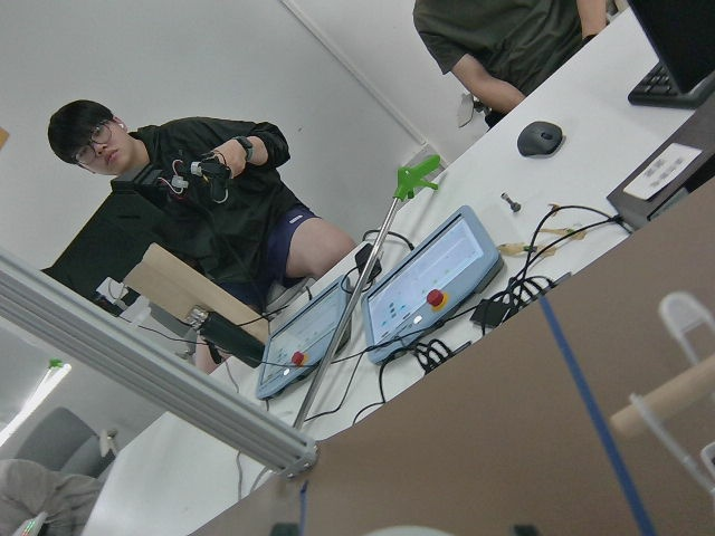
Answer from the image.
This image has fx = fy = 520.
1. What is the distance between the camera and the spot at pixel (18, 285)?
[A] 15 in
[B] 22 in
[C] 32 in
[D] 10 in
[B]
2. Report the depth value at the spot at pixel (641, 183).
[A] 41 in
[B] 25 in
[B]
3. Now find how far the spot at pixel (260, 386) is from the spot at pixel (366, 19).
[A] 67 in
[B] 34 in
[A]
